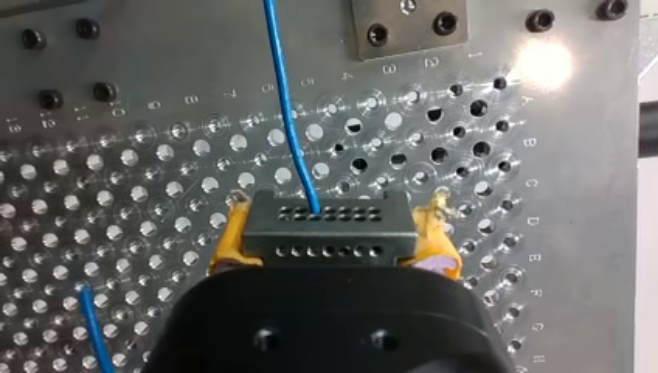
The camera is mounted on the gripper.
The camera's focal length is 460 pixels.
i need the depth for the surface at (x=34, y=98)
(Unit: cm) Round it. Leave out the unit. 25
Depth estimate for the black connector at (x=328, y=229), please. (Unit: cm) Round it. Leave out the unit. 11
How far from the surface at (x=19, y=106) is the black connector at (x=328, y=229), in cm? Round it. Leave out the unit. 22
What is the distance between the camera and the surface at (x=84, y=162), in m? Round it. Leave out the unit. 0.25
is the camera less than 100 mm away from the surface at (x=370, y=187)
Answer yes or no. no
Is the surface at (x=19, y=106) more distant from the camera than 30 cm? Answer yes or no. no
